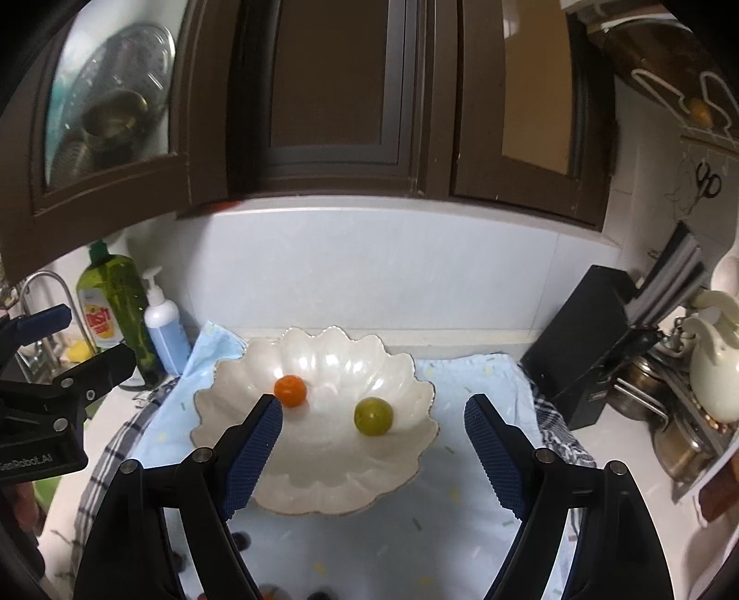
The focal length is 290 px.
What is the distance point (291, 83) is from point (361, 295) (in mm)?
403

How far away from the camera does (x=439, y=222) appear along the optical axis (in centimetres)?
36.2

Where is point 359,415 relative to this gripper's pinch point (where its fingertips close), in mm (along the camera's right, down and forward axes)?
(-17, 78, 190)

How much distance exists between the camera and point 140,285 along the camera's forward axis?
329 millimetres

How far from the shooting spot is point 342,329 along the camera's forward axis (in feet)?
1.45

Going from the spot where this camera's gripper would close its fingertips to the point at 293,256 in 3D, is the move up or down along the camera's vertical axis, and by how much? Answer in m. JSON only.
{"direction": "up", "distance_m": 0.120}

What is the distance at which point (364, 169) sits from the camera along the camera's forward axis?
0.45 metres

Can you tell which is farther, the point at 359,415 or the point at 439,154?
the point at 439,154

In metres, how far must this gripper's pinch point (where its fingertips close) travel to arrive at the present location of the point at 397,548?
0.21

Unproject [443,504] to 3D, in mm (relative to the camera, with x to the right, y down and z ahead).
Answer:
(76, 204, 255)

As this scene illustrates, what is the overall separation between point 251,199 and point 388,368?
318mm

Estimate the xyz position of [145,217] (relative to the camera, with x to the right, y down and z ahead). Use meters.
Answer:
(-0.270, -0.119, 0.240)

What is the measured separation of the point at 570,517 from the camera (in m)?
0.21

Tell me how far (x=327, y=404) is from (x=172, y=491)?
32.7 centimetres

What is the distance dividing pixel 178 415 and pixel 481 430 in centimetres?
41.1

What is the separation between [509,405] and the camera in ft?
1.21

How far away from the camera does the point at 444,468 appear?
29.6cm

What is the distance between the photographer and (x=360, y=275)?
39.7 cm

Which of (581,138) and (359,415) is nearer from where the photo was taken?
(359,415)

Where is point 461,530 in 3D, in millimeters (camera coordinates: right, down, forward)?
(92, 222, 225)

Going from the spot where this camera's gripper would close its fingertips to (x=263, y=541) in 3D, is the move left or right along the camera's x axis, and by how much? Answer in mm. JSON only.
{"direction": "left", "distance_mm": 111}

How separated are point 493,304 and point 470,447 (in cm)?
23.0

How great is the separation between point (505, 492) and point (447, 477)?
0.26 m

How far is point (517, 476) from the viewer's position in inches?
2.54
